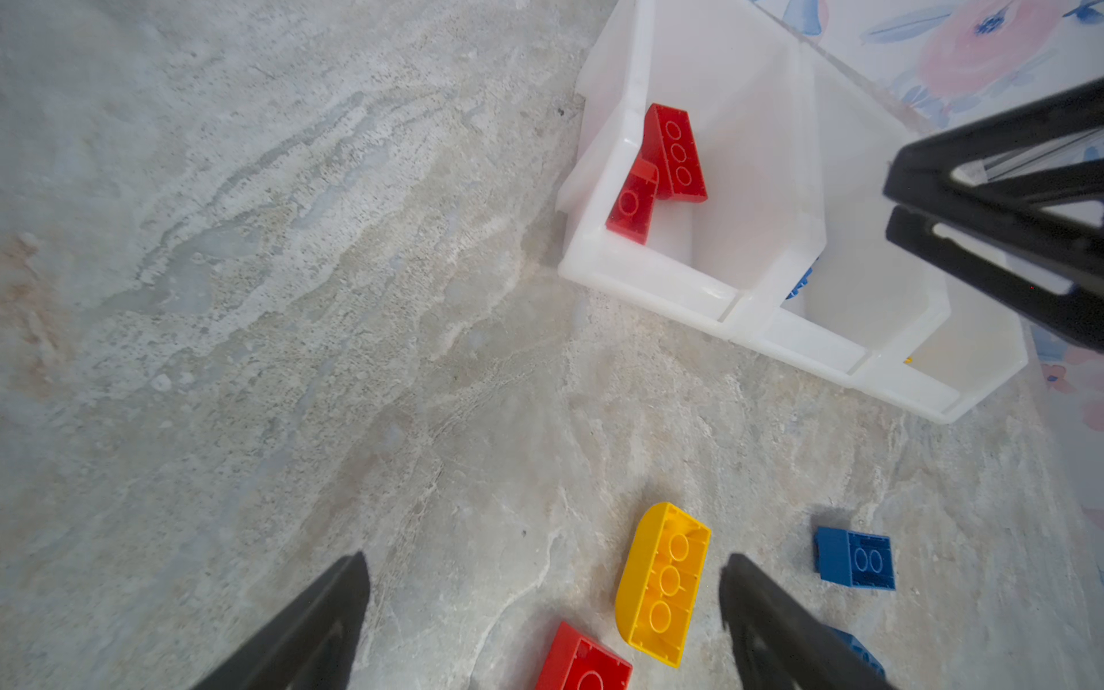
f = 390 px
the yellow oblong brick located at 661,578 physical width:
4.0 centimetres
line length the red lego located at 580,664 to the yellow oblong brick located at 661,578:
5.8 centimetres
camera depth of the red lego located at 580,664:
17.1 centimetres
